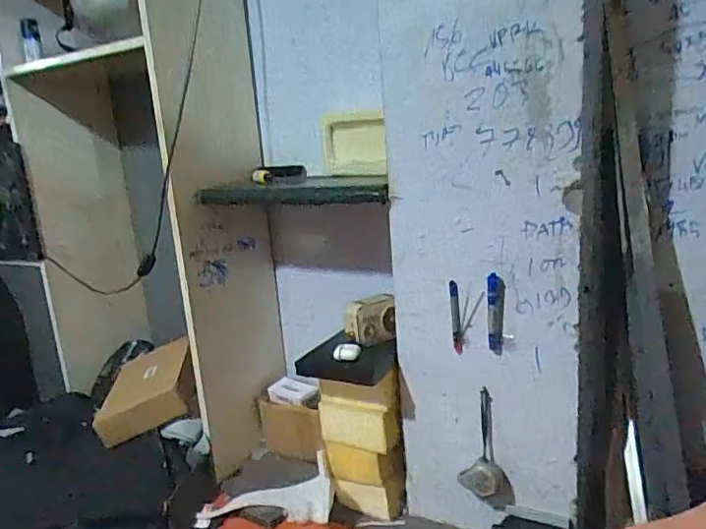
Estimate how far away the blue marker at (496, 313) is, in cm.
94.7
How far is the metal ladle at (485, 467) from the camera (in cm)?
100.7
